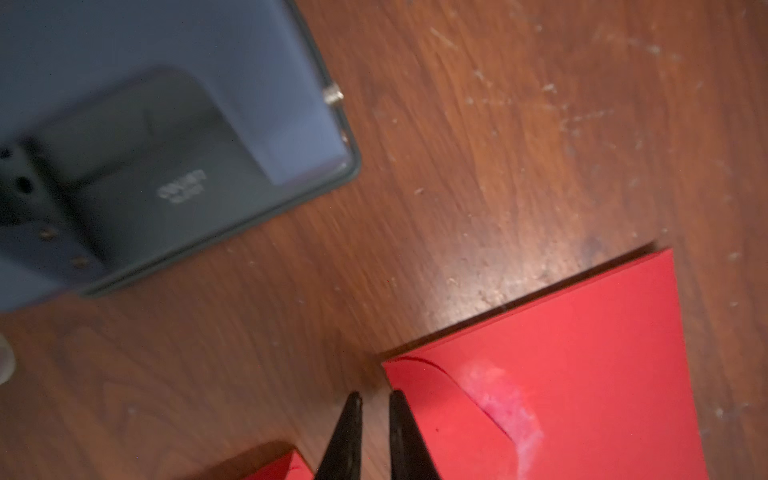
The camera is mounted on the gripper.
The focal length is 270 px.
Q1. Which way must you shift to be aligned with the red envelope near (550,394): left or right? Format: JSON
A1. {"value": "right"}

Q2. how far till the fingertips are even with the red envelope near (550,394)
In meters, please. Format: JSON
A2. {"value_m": 0.010}

